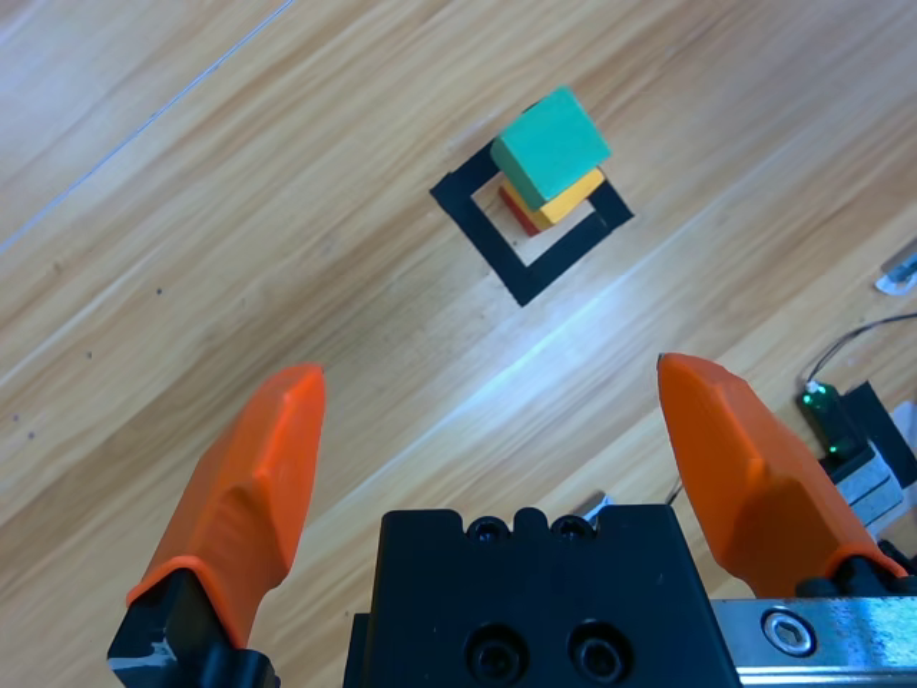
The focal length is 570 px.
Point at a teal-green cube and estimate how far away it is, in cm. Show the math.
Location: (546, 151)
Opposite edges: (508, 178), (589, 118)
Span in pixels = √((589 - 508)² + (178 - 118)²) = 101 px
True span ≈ 4.8 cm
Depth = focal length · true span / span in pixels = 570 · 4.8 / 101 = 27.1 cm
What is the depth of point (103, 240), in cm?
38.4
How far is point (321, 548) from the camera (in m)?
0.410
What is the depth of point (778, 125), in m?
0.391
